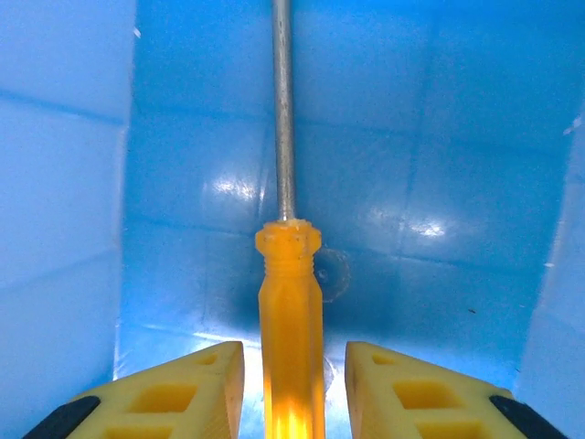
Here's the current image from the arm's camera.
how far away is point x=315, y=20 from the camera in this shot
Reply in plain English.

9.8 cm, roughly.

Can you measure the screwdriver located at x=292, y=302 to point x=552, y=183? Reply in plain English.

Around 7.9 cm, point to point.

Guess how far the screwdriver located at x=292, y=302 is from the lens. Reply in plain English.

The screwdriver located at x=292, y=302 sits about 9.0 cm away.

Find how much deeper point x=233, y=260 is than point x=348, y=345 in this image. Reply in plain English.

Point x=233, y=260 is farther by 2.1 cm.

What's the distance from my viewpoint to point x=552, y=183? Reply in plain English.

It's 9.9 cm away.

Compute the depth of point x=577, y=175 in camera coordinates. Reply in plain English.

Estimated at 9.7 cm.

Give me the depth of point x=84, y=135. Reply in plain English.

9.1 cm.

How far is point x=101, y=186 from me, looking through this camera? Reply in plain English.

Roughly 10.0 cm from the viewpoint.

